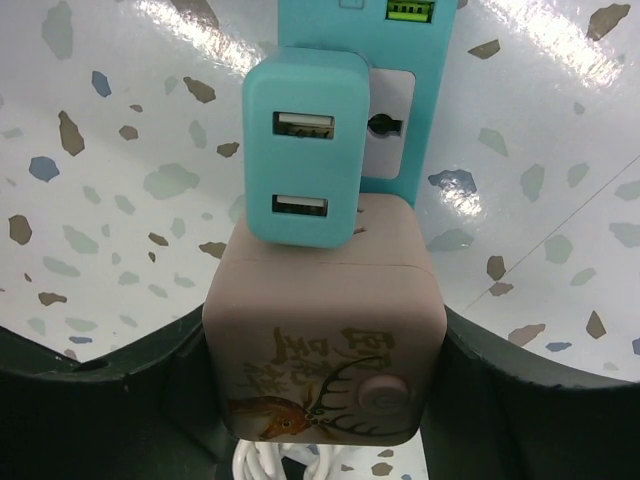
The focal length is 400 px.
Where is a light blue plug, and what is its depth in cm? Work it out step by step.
Position in the image: (305, 97)
Opposite edges: (244, 148), (363, 148)
Span in pixels = 363 - 244 = 119 px
Physical span: about 2.5 cm
Distance from the camera = focal length * physical span / span in pixels = 400 * 2.5 / 119 = 8.4 cm
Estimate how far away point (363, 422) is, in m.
0.106
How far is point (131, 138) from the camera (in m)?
0.169
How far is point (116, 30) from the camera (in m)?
0.146
